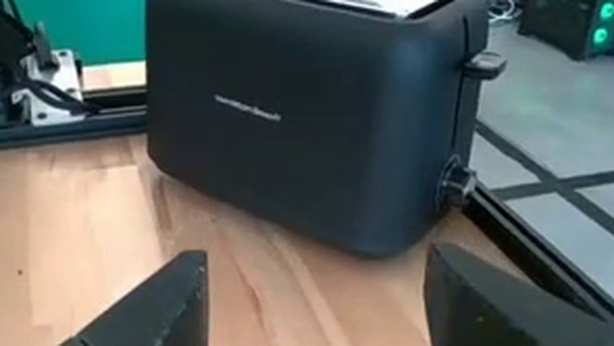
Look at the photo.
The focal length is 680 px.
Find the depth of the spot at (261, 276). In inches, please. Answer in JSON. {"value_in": 18.5}
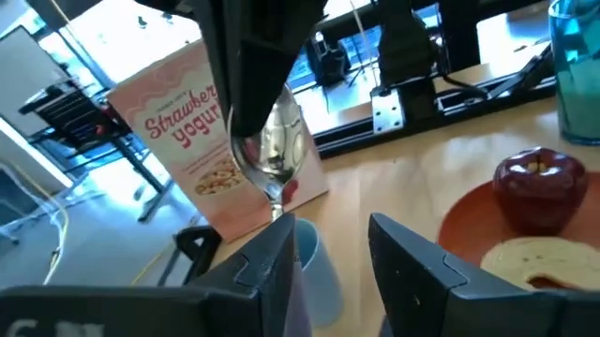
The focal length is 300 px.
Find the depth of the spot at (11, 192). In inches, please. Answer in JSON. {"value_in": 145.3}
